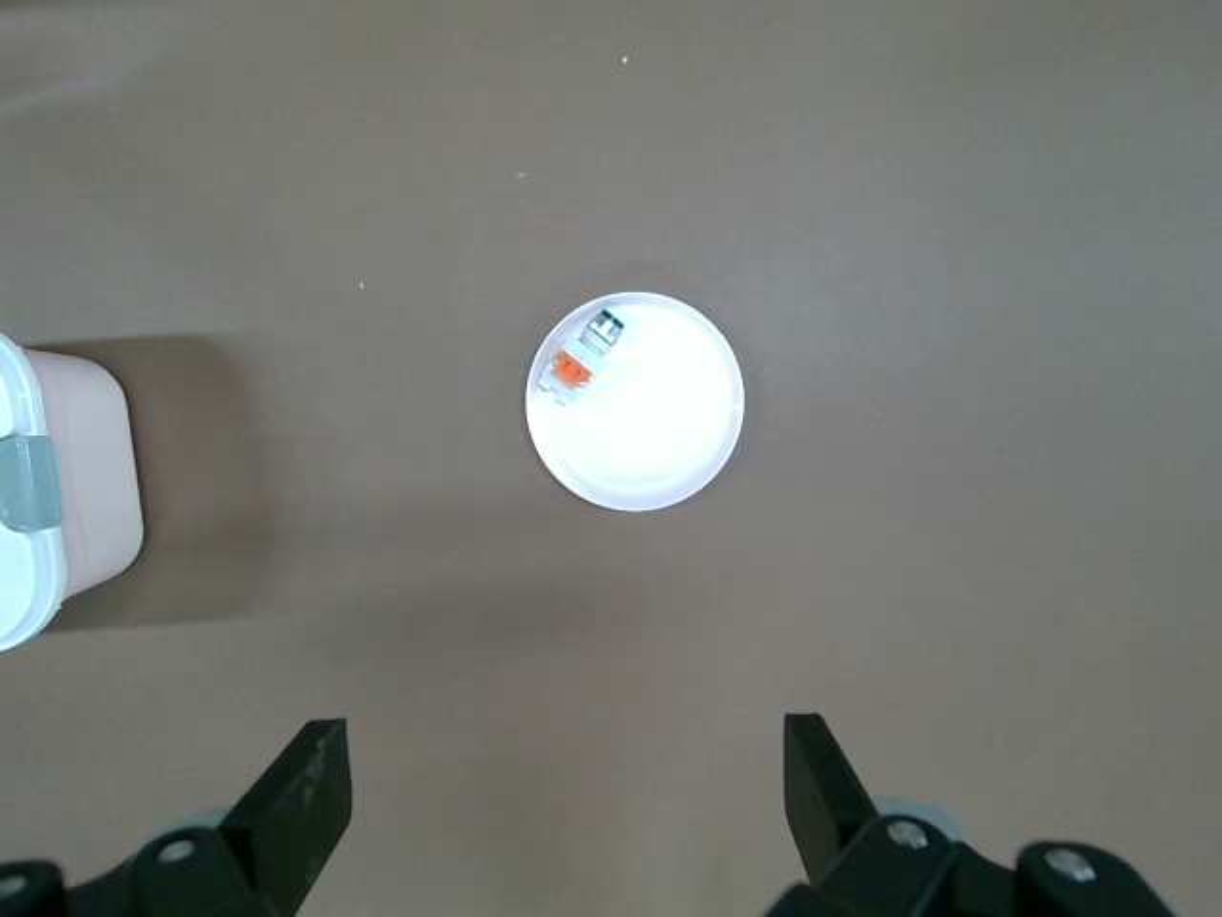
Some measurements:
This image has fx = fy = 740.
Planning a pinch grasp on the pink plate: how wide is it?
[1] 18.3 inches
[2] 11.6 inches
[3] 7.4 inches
3
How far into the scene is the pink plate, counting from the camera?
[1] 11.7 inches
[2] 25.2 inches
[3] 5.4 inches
2
